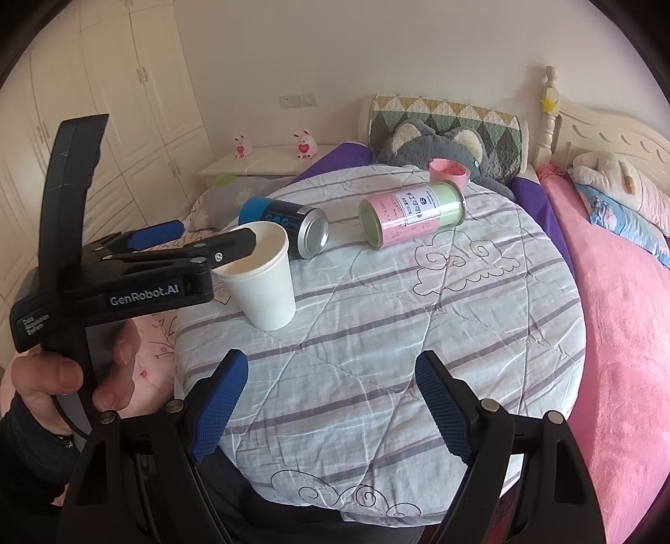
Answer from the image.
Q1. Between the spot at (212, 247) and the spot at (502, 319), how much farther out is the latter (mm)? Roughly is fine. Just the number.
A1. 94

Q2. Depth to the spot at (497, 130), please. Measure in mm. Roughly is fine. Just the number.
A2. 721

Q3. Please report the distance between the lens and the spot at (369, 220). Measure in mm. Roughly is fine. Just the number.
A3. 303

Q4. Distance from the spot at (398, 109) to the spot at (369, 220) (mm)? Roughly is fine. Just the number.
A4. 917

